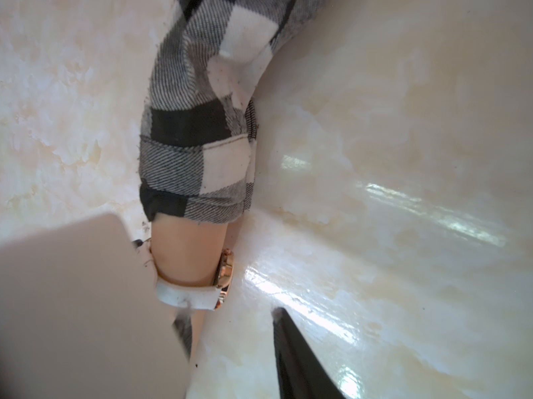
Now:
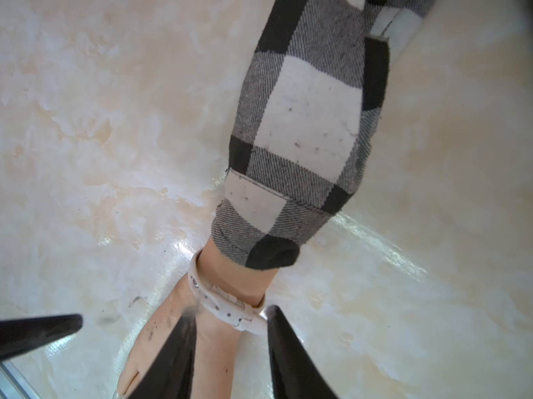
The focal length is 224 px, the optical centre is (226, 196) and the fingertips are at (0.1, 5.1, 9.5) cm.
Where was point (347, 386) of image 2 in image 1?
[384, 386]
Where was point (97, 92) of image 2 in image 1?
[83, 116]
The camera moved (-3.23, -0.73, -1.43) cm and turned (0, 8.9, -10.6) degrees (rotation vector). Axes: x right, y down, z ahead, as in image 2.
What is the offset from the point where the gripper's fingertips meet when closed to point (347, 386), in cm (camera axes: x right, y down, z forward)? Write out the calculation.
In image 1: (384, 386)
Lens distortion: small
With the camera's turn undone = (384, 386) rotated by (0, -8.9, 10.6) degrees = (304, 392)
Disparity in x = 304 − 347 = -43 px
Pixels from centre = 304 − 226 = 78 px
Depth = (focal length × move right − pixels from centre × move ahead) / disparity = (224 × (-3.23) − 78 × (-1.43)) / (-43) = (-723.52 − (-111.54)) / (-43) = -611.98 / (-43) = 14.2 cm
Right of the camera ≈ 7.7 cm
Down from the camera ≈ 11.2 cm
From the fingertips = (right, down, depth) − fingertips = (7.7, 11.2, 14.2) − (0.1, 5.1, 9.5) = (7.6, 6.1, 4.7) cm
Would the fingertips close on that exact spot? no
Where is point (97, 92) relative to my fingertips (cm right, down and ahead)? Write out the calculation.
In image 1: (83, 116)
Lens distortion: small
With the camera's turn undone = (83, 116) rotated by (0, -8.9, 10.6) degrees = (49, 75)
Disparity in x = 49 − 97 = -48 px
Pixels from centre = 49 − 226 = -177 px
Depth = (focal length × move right − pixels from centre × move ahead) / disparity = (224 × (-3.23) − (-177) × (-1.43)) / (-48) = (-723.52 − 253.11) / (-48) = -976.63 / (-48) = 20.3 cm
Right of the camera ≈ -11.6 cm
Down from the camera ≈ -8.9 cm
From the fingertips = (right, down, depth) − fingertips = (-11.6, -8.9, 20.3) − (0.1, 5.1, 9.5) = (-11.7, -14.0, 10.8) cm
Would the fingertips close on that exact spot? no
